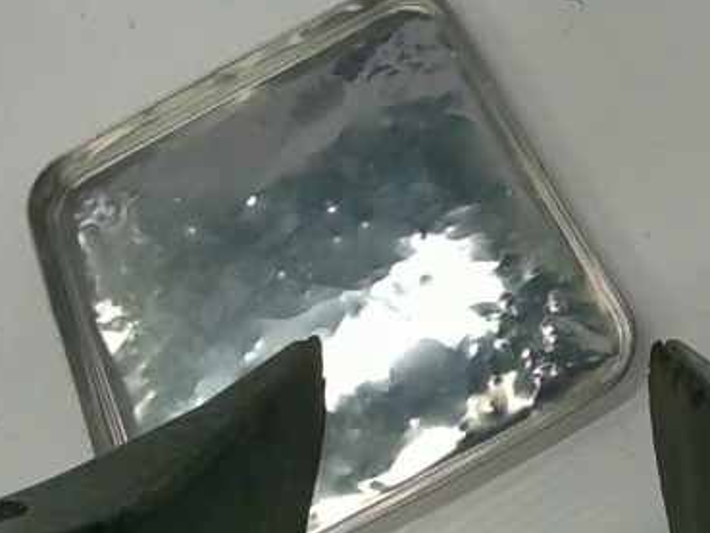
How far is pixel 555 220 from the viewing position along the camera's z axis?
0.947 feet

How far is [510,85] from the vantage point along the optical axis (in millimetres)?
314

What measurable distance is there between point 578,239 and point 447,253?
47 mm

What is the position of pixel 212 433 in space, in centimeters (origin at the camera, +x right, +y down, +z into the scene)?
(-1.6, 2.0, 10.2)

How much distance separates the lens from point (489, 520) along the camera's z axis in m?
0.266

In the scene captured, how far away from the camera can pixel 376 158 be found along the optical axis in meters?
0.319

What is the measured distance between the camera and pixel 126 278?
33.6 cm

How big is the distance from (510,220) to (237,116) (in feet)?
0.400

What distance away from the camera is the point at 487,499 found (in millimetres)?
268

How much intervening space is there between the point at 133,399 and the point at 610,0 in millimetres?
234

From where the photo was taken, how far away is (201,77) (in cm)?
35.9

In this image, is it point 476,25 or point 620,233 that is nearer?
point 620,233

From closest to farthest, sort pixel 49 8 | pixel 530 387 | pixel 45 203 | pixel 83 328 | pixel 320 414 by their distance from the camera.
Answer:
pixel 320 414
pixel 530 387
pixel 83 328
pixel 45 203
pixel 49 8

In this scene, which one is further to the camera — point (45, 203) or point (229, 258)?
point (45, 203)

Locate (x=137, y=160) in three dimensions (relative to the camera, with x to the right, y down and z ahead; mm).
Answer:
(-85, -43, 353)

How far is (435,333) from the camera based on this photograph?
0.288 m

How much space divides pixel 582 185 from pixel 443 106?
0.205 feet

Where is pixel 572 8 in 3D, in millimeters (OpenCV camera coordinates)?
(86, -101, 317)

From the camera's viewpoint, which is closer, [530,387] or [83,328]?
[530,387]

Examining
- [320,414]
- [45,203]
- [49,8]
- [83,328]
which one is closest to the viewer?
[320,414]

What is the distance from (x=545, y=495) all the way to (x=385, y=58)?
17.8 centimetres

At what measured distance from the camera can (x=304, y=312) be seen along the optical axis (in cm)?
30.8

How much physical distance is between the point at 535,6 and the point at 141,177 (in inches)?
6.75
